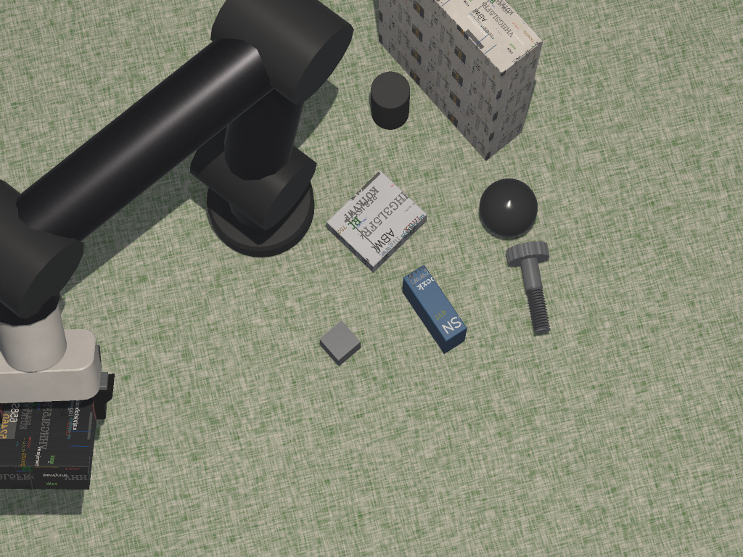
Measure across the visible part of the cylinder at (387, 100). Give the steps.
Physical span ≈ 4.4 cm
Opposite edges: (371, 100), (409, 100)
Span in the image = 409 − 371 = 38 px
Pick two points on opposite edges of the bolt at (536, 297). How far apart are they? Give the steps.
Physical span ≈ 10.3 cm
Opposite edges: (525, 242), (543, 332)
Span in the image = √((543 − 525)² + (332 − 242)²) = 92 px
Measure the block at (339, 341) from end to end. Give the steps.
Physical span ≈ 3.7 cm
Opposite edges: (329, 330), (351, 355)
Span in the image = √((351 − 329)² + (355 − 330)²) = 33 px
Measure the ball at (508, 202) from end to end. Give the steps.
Physical span ≈ 6.5 cm
Opposite edges: (508, 178), (508, 236)
Span in the image = 236 − 178 = 58 px
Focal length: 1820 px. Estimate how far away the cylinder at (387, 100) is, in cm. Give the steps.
Distance = focal length × physical span / span in the image = 1820 × 4.4 / 38 = 210.7 cm
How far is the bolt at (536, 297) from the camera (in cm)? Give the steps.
Distance = focal length × physical span / span in the image = 1820 × 10.3 / 92 = 203.8 cm
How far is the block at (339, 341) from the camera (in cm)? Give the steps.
Distance = focal length × physical span / span in the image = 1820 × 3.7 / 33 = 204.1 cm
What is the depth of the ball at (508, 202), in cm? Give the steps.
Distance = focal length × physical span / span in the image = 1820 × 6.5 / 58 = 204.0 cm
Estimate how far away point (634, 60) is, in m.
2.151
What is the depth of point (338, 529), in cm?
201.4
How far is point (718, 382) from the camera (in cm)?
205.4
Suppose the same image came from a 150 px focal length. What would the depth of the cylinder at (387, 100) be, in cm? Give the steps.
Distance = focal length × physical span / span in the image = 150 × 4.4 / 38 = 17.4 cm
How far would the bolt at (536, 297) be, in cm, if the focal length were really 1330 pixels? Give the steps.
Distance = focal length × physical span / span in the image = 1330 × 10.3 / 92 = 148.9 cm
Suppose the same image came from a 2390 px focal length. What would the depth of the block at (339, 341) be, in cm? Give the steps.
Distance = focal length × physical span / span in the image = 2390 × 3.7 / 33 = 268.0 cm
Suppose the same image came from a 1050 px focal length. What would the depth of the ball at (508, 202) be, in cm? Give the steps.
Distance = focal length × physical span / span in the image = 1050 × 6.5 / 58 = 117.7 cm
